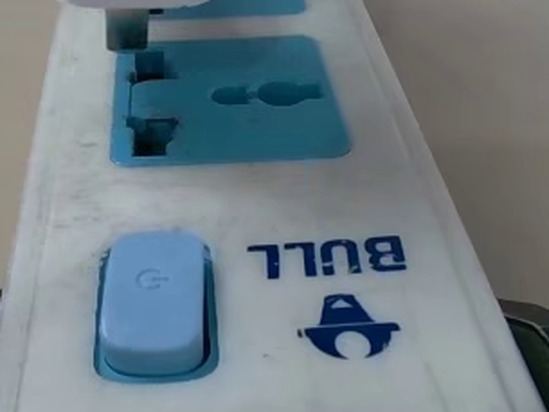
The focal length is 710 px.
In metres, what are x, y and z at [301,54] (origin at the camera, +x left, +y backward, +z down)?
(-0.004, -0.111, -0.023)

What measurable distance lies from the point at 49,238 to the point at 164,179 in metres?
0.016

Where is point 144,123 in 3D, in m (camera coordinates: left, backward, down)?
(0.018, -0.095, -0.011)

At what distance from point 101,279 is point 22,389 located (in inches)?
0.58

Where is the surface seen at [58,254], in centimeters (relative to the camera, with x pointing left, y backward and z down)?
(2.4, -7.6, 0.5)

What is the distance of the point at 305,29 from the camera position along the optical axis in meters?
0.117

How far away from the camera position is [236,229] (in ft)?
0.266

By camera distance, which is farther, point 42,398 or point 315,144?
point 315,144

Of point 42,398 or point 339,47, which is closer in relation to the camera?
point 42,398

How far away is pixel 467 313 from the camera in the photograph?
0.242 ft

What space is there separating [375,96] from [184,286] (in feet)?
0.153

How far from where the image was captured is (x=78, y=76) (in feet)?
0.345

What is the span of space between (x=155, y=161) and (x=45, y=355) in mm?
31

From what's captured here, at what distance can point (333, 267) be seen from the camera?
7.7cm

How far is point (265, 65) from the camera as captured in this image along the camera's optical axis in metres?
0.108

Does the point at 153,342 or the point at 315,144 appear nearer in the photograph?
the point at 153,342

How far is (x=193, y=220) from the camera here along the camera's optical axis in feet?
0.268

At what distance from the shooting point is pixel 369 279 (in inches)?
2.97

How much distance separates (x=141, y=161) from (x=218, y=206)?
13 mm

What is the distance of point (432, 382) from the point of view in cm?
6.7
